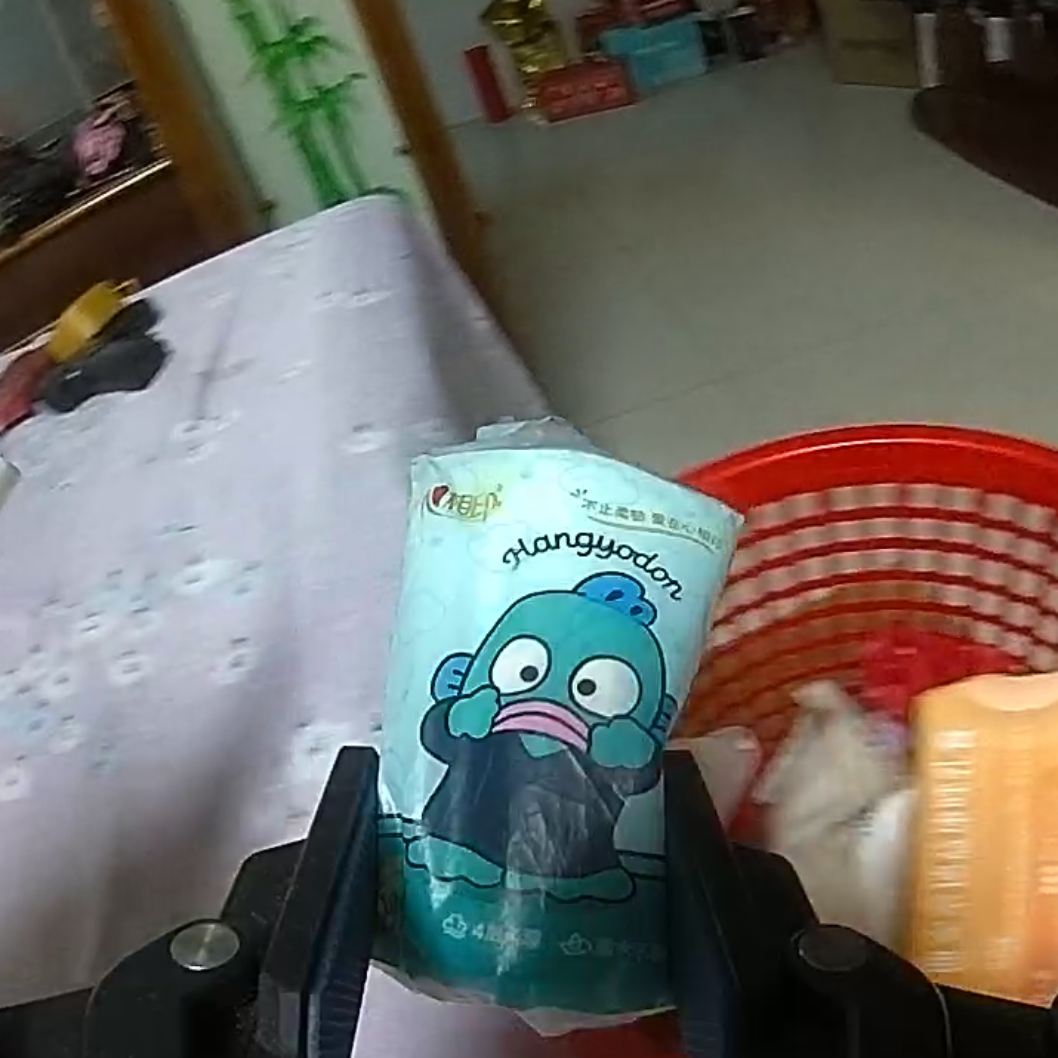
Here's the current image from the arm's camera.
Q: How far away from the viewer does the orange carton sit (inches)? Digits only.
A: 8
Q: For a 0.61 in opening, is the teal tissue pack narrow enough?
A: No.
